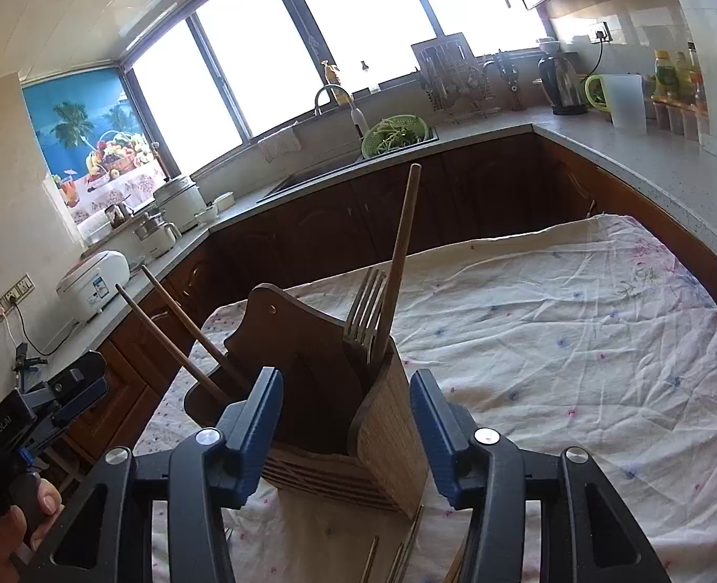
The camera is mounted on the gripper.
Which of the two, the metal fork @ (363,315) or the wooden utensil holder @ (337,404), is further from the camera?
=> the wooden utensil holder
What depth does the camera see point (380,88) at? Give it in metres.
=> roughly 1.446m
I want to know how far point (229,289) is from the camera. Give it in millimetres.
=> roughly 1454mm
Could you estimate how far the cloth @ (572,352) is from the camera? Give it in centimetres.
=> roughly 26.4cm
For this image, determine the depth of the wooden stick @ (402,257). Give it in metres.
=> roughly 0.144m
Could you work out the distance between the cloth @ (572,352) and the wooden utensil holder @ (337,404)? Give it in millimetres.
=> roughly 233mm
